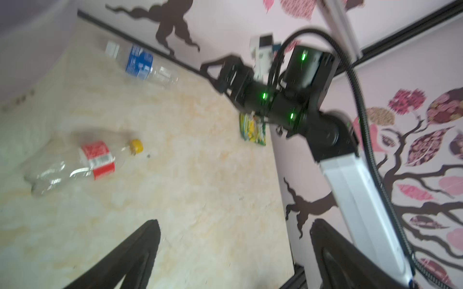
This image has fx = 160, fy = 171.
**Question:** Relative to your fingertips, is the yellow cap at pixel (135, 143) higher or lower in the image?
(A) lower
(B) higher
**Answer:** (B)

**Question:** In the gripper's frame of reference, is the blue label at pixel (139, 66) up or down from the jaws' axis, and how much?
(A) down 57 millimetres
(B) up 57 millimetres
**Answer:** (B)

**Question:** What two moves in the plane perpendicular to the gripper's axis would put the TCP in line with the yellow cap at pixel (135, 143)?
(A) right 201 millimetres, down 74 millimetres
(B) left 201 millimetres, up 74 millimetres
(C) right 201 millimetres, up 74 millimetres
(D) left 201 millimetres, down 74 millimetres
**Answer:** (D)

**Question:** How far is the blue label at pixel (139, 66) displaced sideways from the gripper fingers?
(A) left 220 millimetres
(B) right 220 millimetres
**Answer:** (A)

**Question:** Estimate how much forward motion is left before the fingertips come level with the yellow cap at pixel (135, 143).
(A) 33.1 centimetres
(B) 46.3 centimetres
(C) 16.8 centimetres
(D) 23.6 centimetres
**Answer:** (D)

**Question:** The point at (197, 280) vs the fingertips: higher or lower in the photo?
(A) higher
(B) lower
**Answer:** (B)

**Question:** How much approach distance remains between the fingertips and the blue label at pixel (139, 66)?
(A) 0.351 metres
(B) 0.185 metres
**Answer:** (A)

